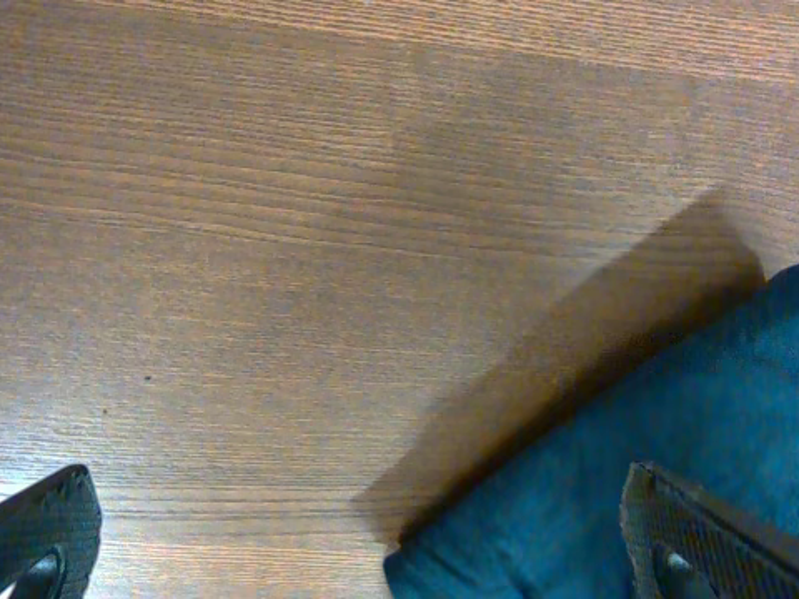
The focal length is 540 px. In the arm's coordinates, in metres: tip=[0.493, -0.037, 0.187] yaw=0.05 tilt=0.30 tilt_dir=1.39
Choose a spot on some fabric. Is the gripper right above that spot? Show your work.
Fabric: at (756, 408)
Going straight down, the gripper lands at: (337, 304)
Gap right in the image ≈ 0.194 m
Gap up in the image ≈ -0.039 m
Image right, in the arm's axes = (cos(yaw), sin(yaw)) = (cos(0.05), sin(0.05)) = (0.999, 0.050)
Image up, in the arm's axes = (-sin(yaw), cos(yaw)) = (-0.050, 0.999)
Move = gap right × image right + gap up × image up = 0.194 × (0.999, 0.050) + (-0.039) × (-0.050, 0.999) = (0.196, -0.029) m
Goal = tip + move = (0.493, -0.037) + (0.196, -0.029) = (0.689, -0.066) m
Distance to move = √(0.196² + (-0.029)²) = 0.198 m
Lined up (within 0.02 m)? 0.198 ≥ 0.02, so no
